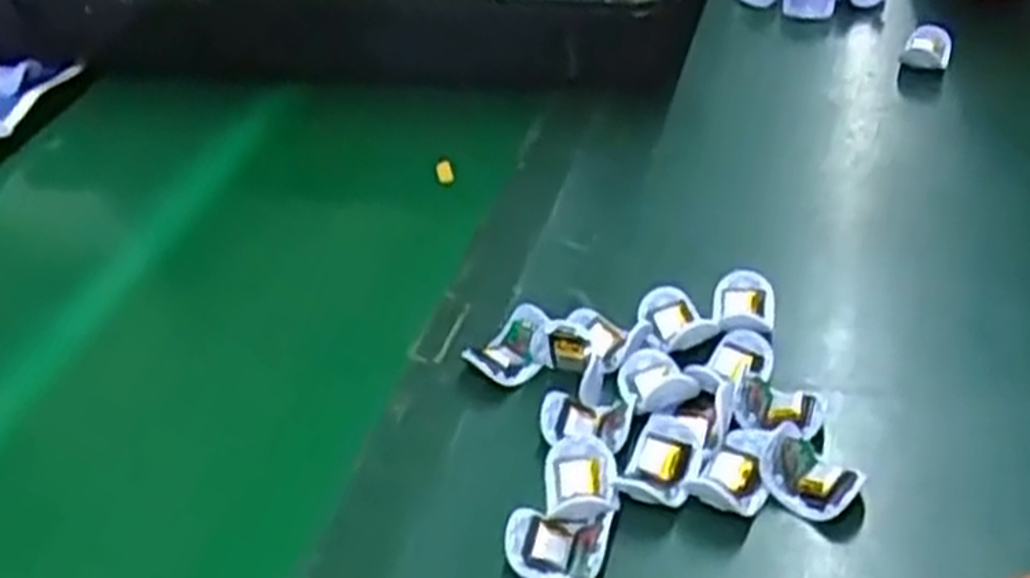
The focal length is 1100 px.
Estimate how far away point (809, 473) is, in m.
0.456
